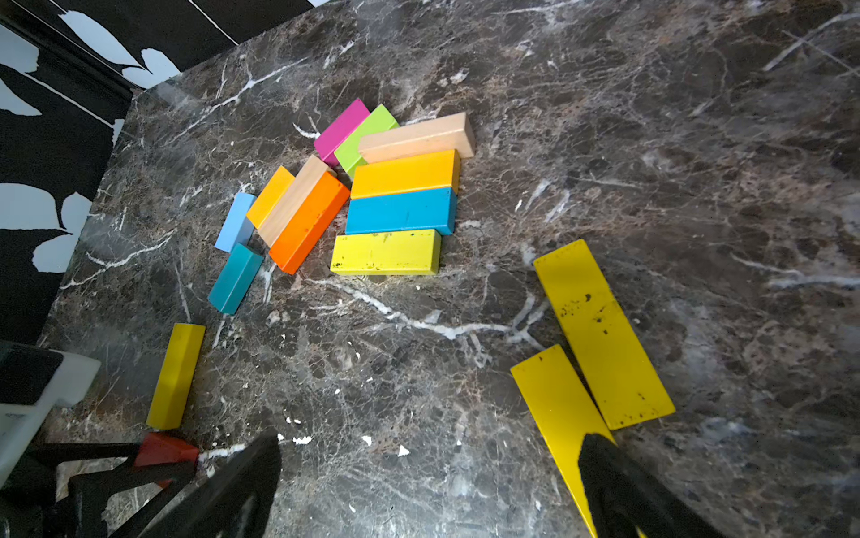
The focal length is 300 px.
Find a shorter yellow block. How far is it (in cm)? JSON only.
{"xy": [392, 253], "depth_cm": 22.4}
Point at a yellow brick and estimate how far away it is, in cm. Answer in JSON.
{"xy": [560, 402], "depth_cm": 15.8}
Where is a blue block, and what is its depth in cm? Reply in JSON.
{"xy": [422, 210], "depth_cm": 22.3}
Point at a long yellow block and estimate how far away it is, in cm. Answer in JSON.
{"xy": [628, 391], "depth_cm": 14.7}
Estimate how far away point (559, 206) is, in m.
0.198
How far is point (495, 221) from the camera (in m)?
0.213
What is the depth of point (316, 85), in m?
0.343
